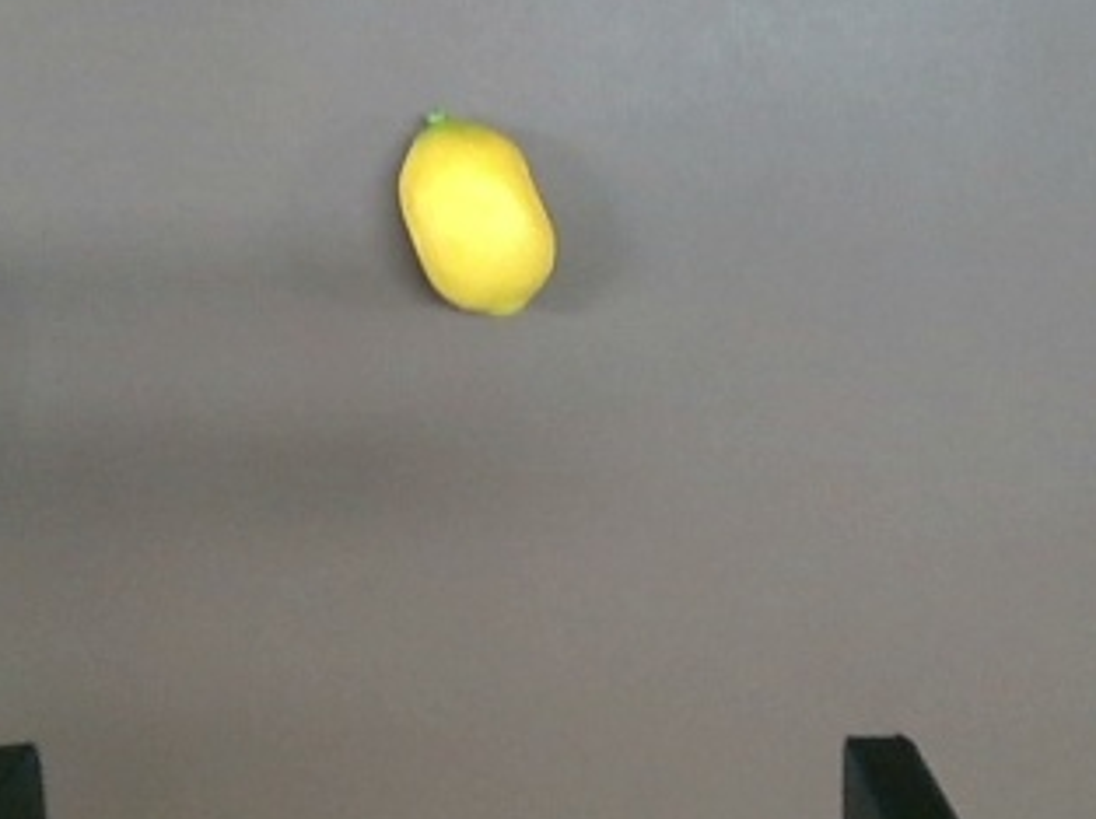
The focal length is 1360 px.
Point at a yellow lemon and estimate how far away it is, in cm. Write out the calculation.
Pixel: (477, 222)
Edge pixels: (433, 113), (514, 314)
Size in pixels = √((514 − 433)² + (314 − 113)²) = 217 px
Physical size ≈ 9.7 cm
Depth = focal length × physical size / size in pixels = 1360 × 9.7 / 217 = 60.8 cm
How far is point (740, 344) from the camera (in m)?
0.640
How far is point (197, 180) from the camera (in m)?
0.632
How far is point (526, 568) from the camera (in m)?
0.654
